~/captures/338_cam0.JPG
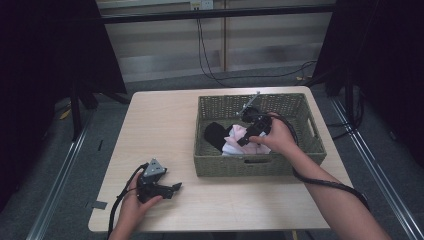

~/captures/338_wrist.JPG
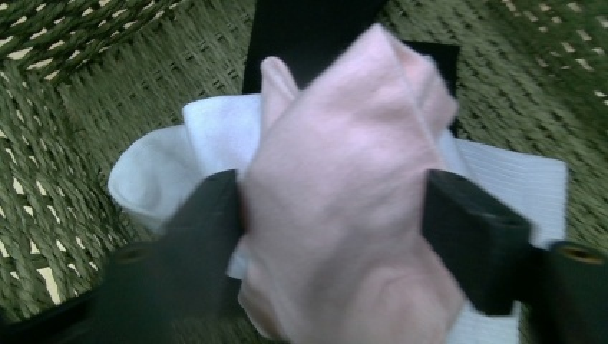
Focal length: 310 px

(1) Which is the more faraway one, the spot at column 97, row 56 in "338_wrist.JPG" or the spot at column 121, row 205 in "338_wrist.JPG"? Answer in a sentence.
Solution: Looking at the spot at column 97, row 56 in "338_wrist.JPG" and the spot at column 121, row 205 in "338_wrist.JPG", the one further back is the spot at column 97, row 56 in "338_wrist.JPG".
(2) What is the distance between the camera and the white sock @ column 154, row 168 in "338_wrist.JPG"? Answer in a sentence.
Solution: The camera's distance to the white sock @ column 154, row 168 in "338_wrist.JPG" comes out to 154 millimetres.
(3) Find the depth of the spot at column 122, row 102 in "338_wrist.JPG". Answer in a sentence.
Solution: The range from the camera to the spot at column 122, row 102 in "338_wrist.JPG" is 186 millimetres.
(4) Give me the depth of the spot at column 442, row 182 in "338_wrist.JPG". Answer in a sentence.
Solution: Measured from the camera, the spot at column 442, row 182 in "338_wrist.JPG" is 88 millimetres away.
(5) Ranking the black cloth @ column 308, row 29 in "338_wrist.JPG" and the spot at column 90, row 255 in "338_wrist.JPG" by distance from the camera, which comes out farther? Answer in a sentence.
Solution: Of the black cloth @ column 308, row 29 in "338_wrist.JPG" and the spot at column 90, row 255 in "338_wrist.JPG", the one sitting further away is the black cloth @ column 308, row 29 in "338_wrist.JPG".
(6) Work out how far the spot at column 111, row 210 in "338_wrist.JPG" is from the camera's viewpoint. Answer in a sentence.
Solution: The spot at column 111, row 210 in "338_wrist.JPG" appears at a camera distance of 168 millimetres.
